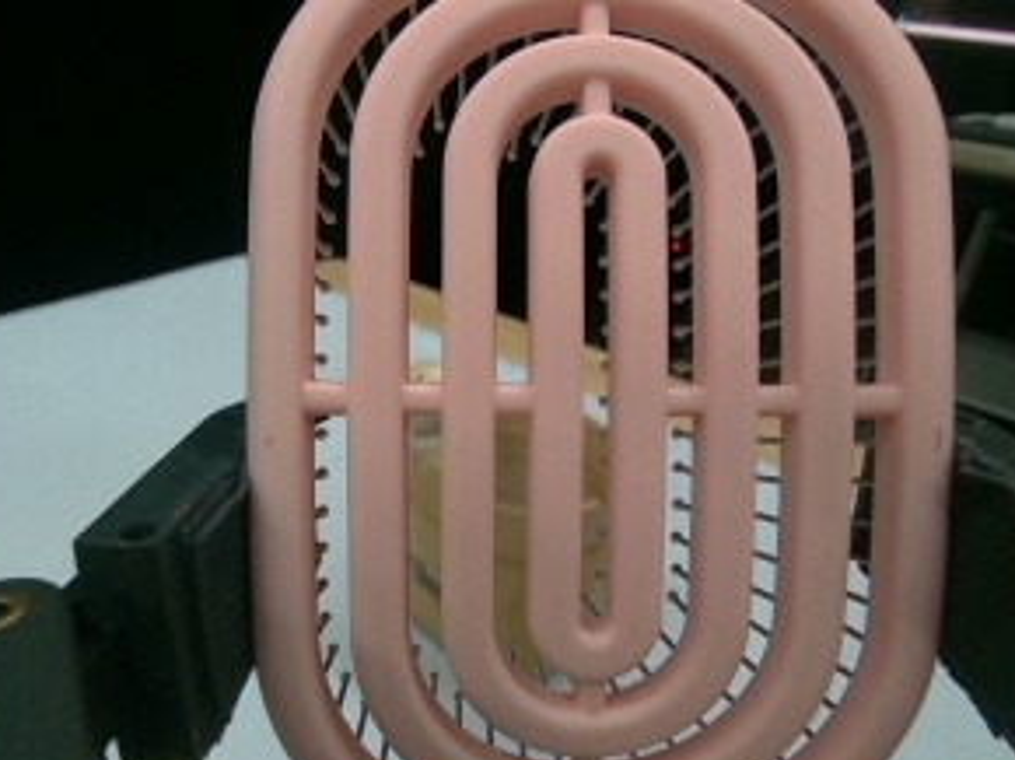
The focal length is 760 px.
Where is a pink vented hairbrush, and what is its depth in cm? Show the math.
Location: (652, 730)
Endpoints: (250, 418), (950, 418)
Size in the image = 950 − 250 = 700 px
True size ≈ 6.6 cm
Depth = focal length × true size / size in the image = 760 × 6.6 / 700 = 7.2 cm
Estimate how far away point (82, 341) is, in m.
0.458
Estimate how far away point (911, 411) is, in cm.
7.1
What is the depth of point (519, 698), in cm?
7.3
